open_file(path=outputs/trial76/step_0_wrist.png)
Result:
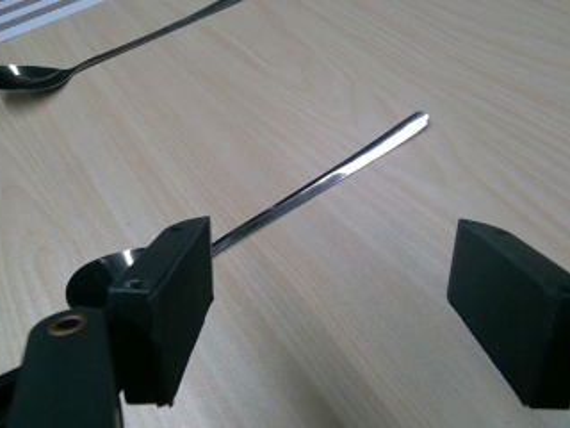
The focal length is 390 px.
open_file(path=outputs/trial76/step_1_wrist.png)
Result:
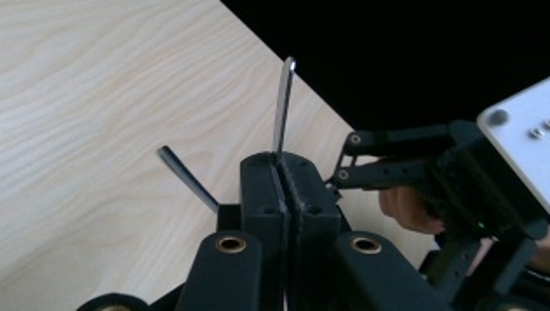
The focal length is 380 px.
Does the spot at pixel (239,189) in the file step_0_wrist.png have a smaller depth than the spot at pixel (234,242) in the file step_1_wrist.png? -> no
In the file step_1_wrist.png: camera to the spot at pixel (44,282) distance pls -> 15.8 centimeters
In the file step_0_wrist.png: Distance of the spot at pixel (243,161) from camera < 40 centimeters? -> yes
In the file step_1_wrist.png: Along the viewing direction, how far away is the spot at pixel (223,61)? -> 36.6 centimeters
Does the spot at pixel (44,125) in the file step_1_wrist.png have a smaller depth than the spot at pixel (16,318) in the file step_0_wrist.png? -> no
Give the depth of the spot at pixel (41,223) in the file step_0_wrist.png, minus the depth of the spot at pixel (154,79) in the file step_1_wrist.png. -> -9.6 centimeters
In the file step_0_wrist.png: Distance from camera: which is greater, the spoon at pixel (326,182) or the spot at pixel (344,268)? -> the spoon at pixel (326,182)
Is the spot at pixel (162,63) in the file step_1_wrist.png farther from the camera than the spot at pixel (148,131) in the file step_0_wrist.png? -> yes
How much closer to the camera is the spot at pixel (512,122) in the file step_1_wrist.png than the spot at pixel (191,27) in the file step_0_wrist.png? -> 11.1 centimeters
